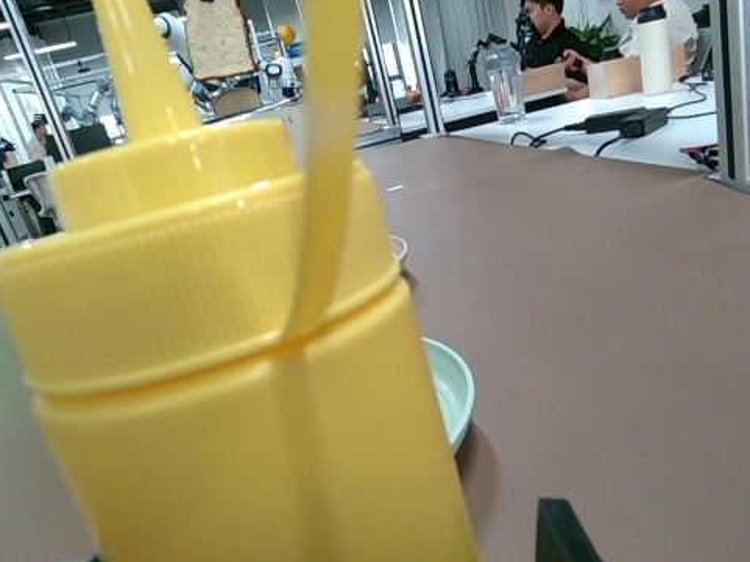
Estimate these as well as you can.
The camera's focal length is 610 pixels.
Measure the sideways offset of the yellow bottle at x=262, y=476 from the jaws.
10 millimetres to the left.
